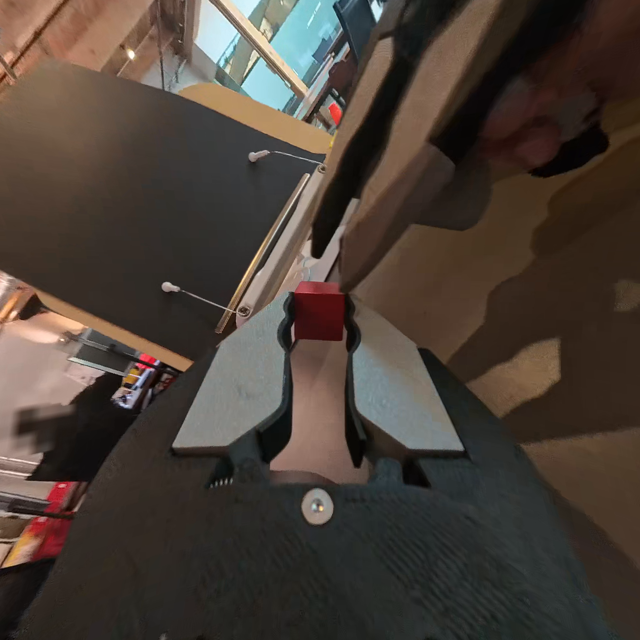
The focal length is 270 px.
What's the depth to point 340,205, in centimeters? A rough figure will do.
14 centimeters
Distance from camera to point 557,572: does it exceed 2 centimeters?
Yes
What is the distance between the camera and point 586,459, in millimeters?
108 millimeters
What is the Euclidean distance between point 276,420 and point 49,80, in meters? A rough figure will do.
0.57 meters
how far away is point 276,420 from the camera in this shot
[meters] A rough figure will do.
0.07 meters
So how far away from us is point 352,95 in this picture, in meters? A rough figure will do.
0.14 meters
